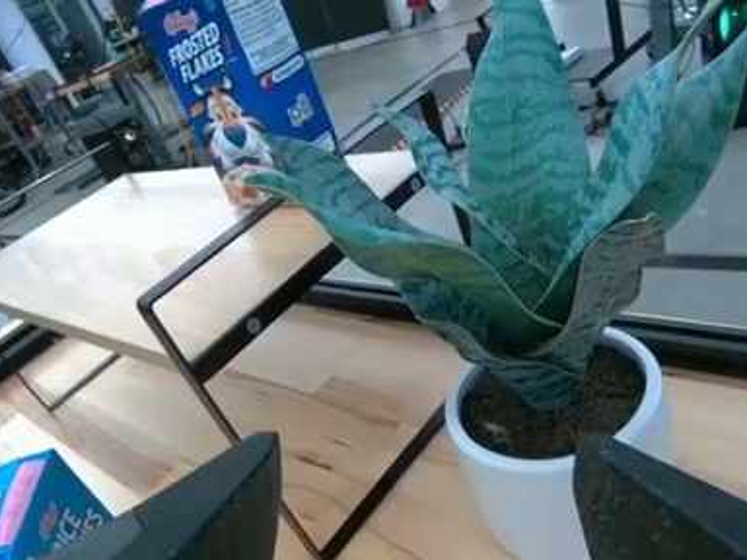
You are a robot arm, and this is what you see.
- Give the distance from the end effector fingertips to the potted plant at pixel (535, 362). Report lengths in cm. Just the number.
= 15.4
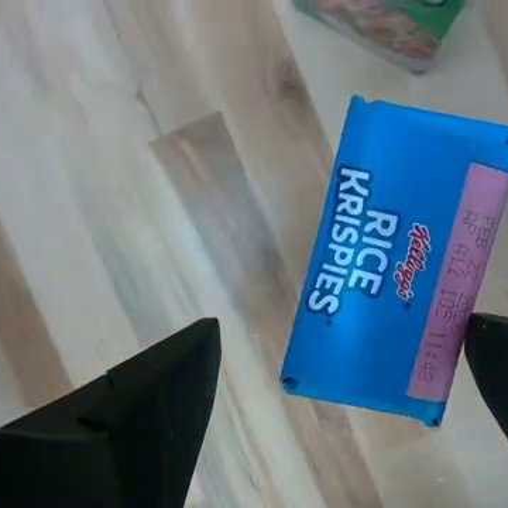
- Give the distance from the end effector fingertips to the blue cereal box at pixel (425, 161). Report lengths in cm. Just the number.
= 4.5
